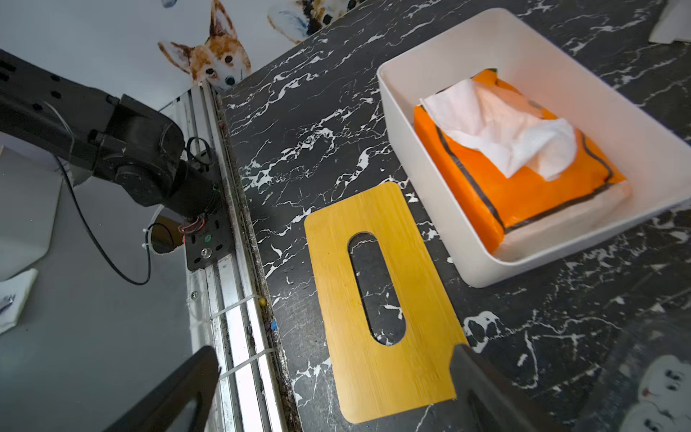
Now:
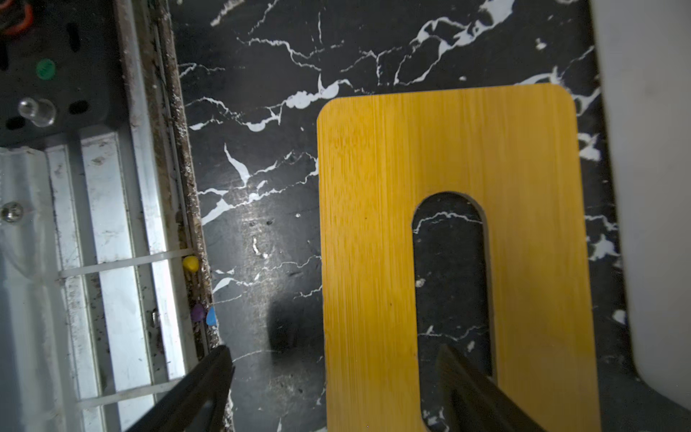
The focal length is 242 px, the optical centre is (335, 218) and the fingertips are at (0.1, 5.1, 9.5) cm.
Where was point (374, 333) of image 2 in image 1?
[341, 300]
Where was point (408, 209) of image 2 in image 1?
[344, 244]
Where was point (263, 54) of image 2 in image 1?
[282, 207]
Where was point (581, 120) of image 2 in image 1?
[404, 189]
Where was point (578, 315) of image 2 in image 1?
[427, 265]
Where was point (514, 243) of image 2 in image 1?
[391, 244]
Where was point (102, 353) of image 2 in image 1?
[227, 351]
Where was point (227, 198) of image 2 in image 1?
[274, 264]
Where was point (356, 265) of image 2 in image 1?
[328, 274]
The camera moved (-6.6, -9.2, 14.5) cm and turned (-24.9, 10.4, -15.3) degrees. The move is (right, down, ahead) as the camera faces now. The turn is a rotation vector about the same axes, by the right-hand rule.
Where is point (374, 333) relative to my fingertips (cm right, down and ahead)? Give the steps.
Same point in image 1: (341, 300)
Lens distortion: small
Without the rotation = (341, 300) rotated by (24.9, -10.4, 15.3) degrees = (290, 186)
Shift in y = 186 - 333 = -147 px
Pixels from centre = 186 - 218 = -32 px
Depth = (focal length * move down - pixels from centre * move ahead) / shift = (242 * (-9.2) - (-32) * 14.5) / (-147) = (-2226.4 - (-464)) / (-147) = -1762.4 / (-147) = 12.0 cm
Right of the camera ≈ 1.9 cm
Down from the camera ≈ 5.3 cm
Offset = (right, down, depth) - fingertips = (1.9, 5.3, 12.0) - (0.1, 5.1, 9.5) = (1.8, 0.2, 2.5) cm
Between the fingers? no
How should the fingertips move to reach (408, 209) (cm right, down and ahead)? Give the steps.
Same point in image 1: (344, 244)
Lens distortion: small
Without the rotation = (344, 244) rotated by (24.9, -10.4, 15.3) degrees = (306, 132)
Shift in x = 306 - 408 = -102 px
Pixels from centre = 306 - 335 = -29 px
Depth = (focal length * move right - pixels from centre * move ahead) / shift = (242 * (-6.6) - (-29) * 14.5) / (-102) = (-1597.2 - (-420.5)) / (-102) = -1176.7 / (-102) = 11.5 cm
Right of the camera = (x - centre x) * depth / focal length = (408 - 335) * 11.5 / 242 = 3.5 cm
Down from the camera = (y - centre y) * depth / focal length = (209 - 218) * 11.5 / 242 = -0.4 cm
Offset = (right, down, depth) - fingertips = (3.5, -0.4, 11.5) - (0.1, 5.1, 9.5) = (3.4, -5.5, 2.0) cm
Between the fingers? no
